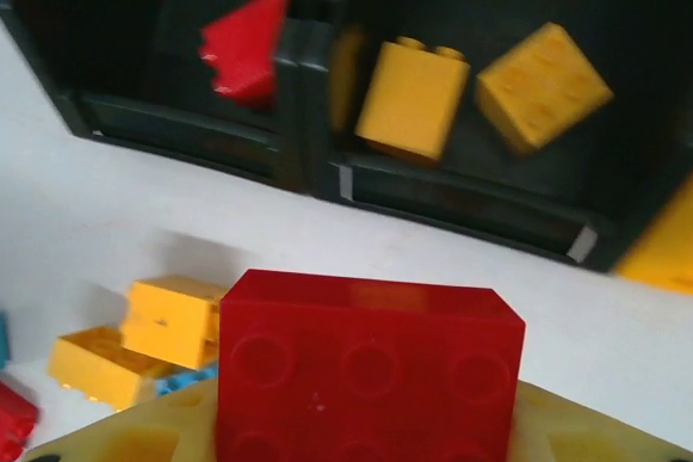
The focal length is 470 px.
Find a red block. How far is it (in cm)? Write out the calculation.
Location: (362, 385)
Endpoints: (220, 373), (513, 398)
Size in pixels = √((513 - 220)² + (398 - 373)²) = 294 px
Actual size ≈ 4.4 cm
Depth = focal length · actual size / size in pixels = 470 · 4.4 / 294 = 7.0 cm
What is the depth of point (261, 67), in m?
0.195
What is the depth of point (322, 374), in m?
0.069
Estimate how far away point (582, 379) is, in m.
0.203
